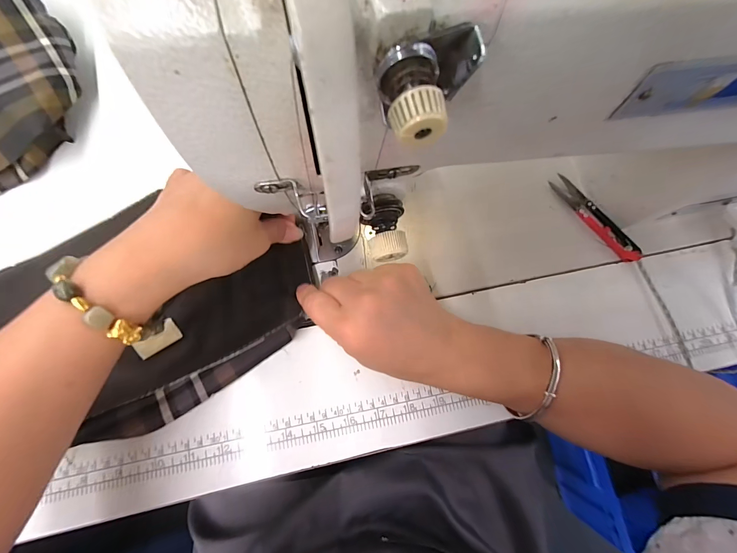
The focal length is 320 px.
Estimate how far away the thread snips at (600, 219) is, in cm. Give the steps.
Edge pixels: (551, 181), (634, 261)
Real span ~ 11.1 cm
Span in the image = sqrt((634 - 551)**2 + (261 - 181)**2) = 115 px
Distance = focal length * real span / span in the image = 320 * 11.1 / 115 = 30.9 cm
